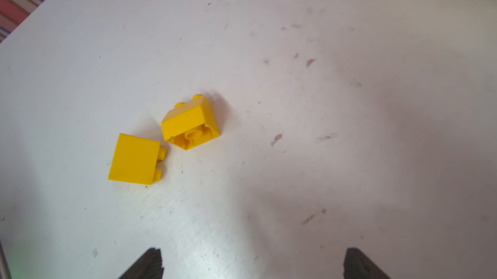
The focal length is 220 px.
(1) Is the yellow lego located at (138, 155) at a distance of less than 5.9 cm from the tips of the gripper fingers?
Solution: Nope
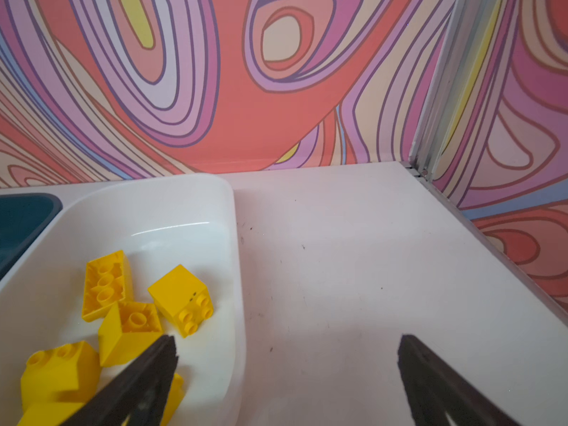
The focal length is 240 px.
(2) Is the white container located at (167, 219) at a distance of less than 10 cm from the tips of the gripper fingers?
Solution: Nope
